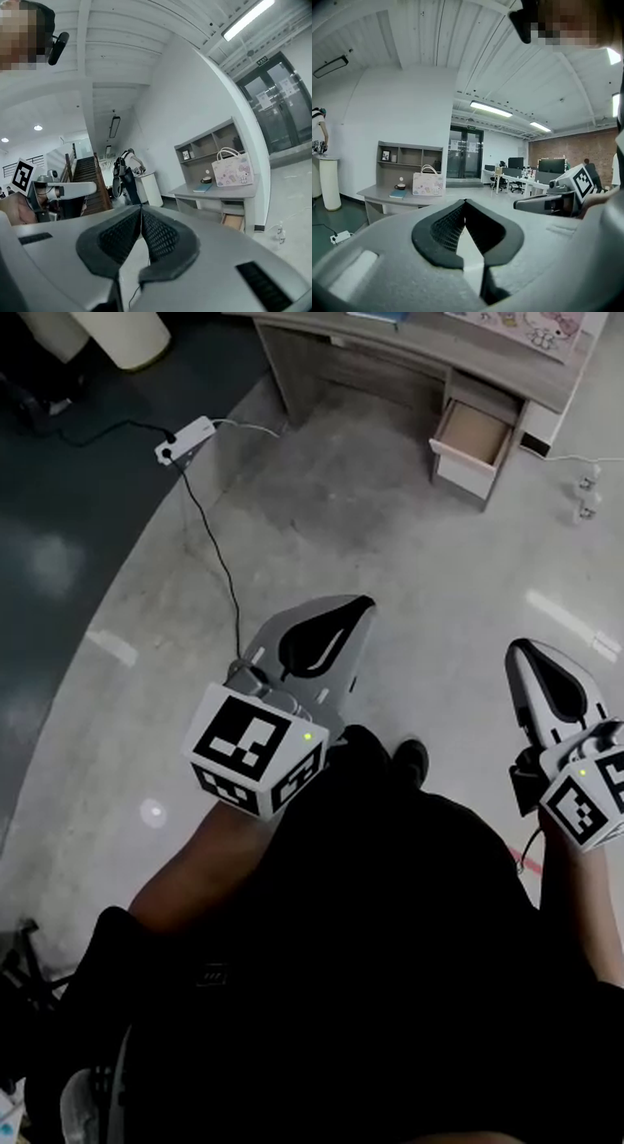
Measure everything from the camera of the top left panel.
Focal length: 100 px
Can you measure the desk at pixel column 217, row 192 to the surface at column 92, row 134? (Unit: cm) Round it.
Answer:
344 centimetres
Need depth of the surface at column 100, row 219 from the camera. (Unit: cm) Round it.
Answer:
7 centimetres
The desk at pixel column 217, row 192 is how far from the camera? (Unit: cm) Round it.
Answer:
83 centimetres
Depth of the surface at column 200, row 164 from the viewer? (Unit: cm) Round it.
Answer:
134 centimetres
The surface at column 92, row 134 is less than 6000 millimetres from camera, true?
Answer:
Yes
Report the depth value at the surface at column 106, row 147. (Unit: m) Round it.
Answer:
4.45 metres
